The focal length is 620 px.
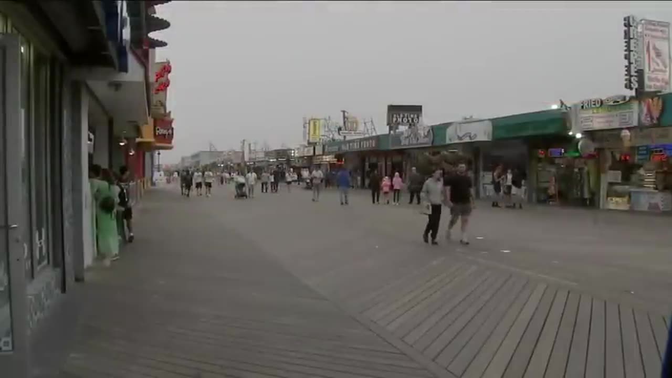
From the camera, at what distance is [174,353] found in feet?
16.8

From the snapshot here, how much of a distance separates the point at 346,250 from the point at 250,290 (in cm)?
386

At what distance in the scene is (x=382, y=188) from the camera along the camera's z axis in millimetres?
27562

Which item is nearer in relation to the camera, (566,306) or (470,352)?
(470,352)

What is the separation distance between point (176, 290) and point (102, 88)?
12.3 ft

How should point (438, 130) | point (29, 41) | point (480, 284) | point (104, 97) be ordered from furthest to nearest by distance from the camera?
1. point (438, 130)
2. point (104, 97)
3. point (480, 284)
4. point (29, 41)

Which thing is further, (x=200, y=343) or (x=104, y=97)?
(x=104, y=97)

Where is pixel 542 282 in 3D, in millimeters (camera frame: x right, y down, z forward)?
(2707, 1221, 8109)

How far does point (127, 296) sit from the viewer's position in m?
7.27

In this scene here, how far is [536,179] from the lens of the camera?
2578 cm

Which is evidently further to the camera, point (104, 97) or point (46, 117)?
point (104, 97)

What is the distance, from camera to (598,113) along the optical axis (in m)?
20.6

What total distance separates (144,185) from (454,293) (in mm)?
35331

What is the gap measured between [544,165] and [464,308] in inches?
796

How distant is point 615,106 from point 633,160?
2.20 meters

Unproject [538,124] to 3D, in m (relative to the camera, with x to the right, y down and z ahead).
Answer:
(7.45, -2.37, 22.80)

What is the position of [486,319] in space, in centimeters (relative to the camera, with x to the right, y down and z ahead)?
(152, 132, 623)

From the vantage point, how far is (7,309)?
4.17m

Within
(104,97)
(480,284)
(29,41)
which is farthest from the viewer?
(104,97)

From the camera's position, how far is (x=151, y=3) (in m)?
4.75

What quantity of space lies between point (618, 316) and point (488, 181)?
23.9 metres

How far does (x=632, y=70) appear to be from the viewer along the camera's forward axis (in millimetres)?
19250

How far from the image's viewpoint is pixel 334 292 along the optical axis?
25.1 ft
